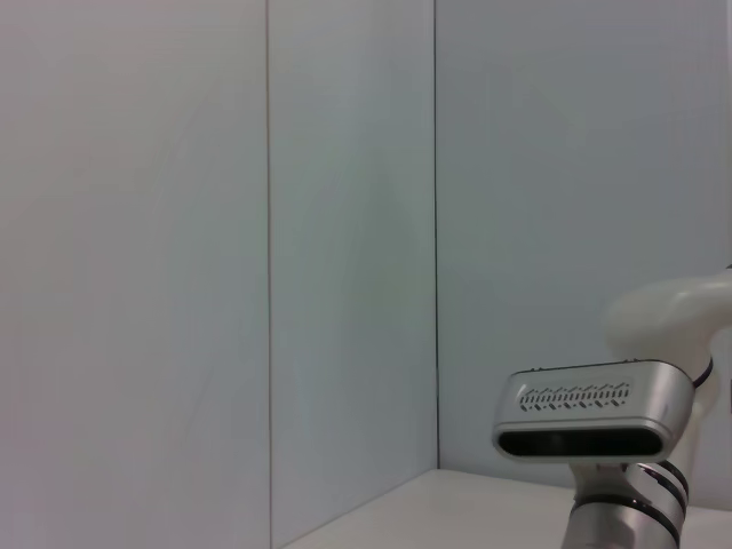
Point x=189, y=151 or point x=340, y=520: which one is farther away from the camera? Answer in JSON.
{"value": "point x=340, y=520"}
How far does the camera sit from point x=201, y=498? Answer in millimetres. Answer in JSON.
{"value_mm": 617}
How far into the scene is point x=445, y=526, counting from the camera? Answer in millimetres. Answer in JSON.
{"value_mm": 789}
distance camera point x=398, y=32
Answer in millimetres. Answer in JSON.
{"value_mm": 956}
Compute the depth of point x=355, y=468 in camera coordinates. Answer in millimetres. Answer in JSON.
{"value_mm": 840}
